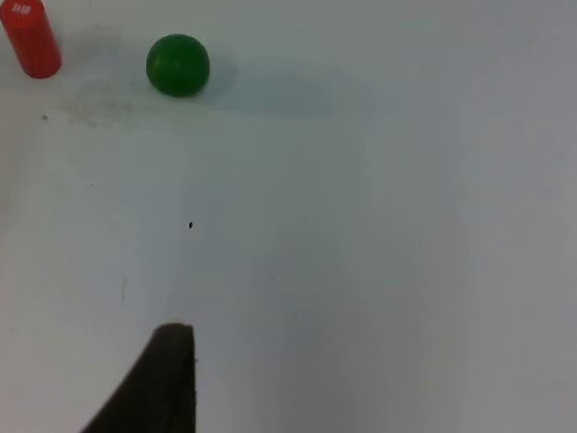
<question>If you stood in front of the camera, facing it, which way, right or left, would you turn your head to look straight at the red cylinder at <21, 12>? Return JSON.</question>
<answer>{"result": "right"}</answer>
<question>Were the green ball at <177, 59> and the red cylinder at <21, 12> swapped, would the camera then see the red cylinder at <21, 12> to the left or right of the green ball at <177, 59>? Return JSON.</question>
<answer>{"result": "right"}</answer>
